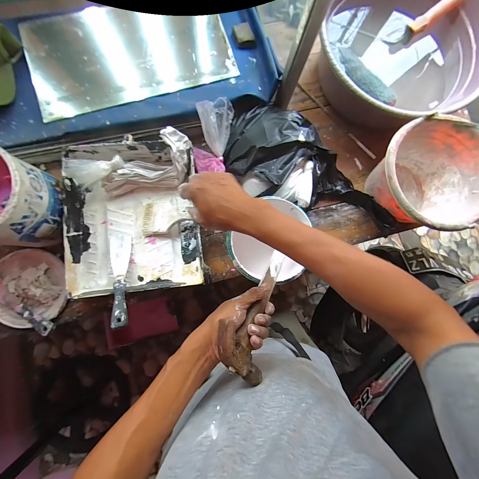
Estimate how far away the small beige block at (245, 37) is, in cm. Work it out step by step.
Opposite edges: (239, 23), (247, 48)
Actual size across the view ≈ 7.1 cm
Size in pixels = √((247 − 239)² + (48 − 23)²) = 26 px
Focal length ≈ 220 px
Depth = focal length × actual size ÷ size in pixels = 220 × 7.1 ÷ 26 = 60.1 cm
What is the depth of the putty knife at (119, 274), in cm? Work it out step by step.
Opposite edges: (120, 235), (120, 328)
Actual size across the view ≈ 20.4 cm
Size in pixels = 328 − 235 = 93 px
Depth = focal length × actual size ÷ size in pixels = 220 × 20.4 ÷ 93 = 48.3 cm
